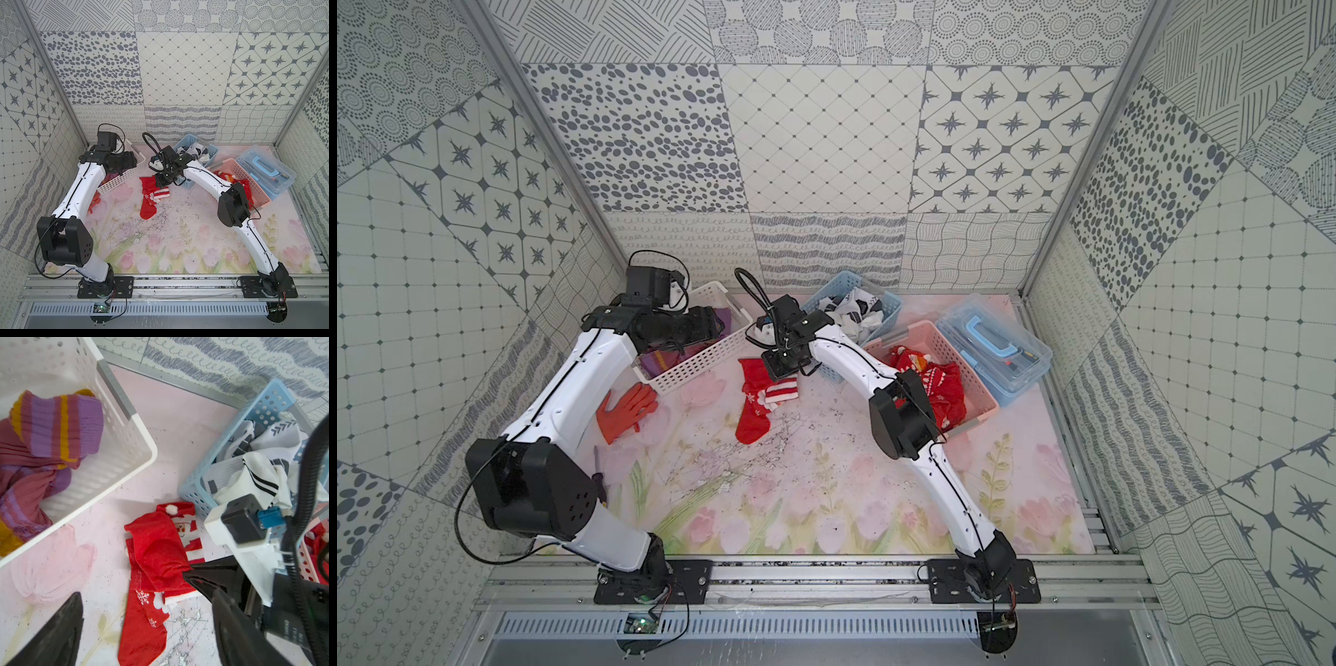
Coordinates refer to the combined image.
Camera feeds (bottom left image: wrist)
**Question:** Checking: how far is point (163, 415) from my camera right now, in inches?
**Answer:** approx. 14.1 inches

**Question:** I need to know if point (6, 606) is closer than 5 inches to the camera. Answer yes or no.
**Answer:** no

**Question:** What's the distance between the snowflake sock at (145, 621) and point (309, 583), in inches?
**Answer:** approx. 8.6 inches

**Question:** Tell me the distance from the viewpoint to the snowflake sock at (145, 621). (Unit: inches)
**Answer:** approx. 11.4 inches

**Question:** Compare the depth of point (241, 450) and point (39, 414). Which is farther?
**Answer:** point (241, 450)

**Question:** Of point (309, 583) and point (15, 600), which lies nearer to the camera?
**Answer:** point (309, 583)

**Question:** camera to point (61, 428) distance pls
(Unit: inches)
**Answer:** approx. 8.9 inches

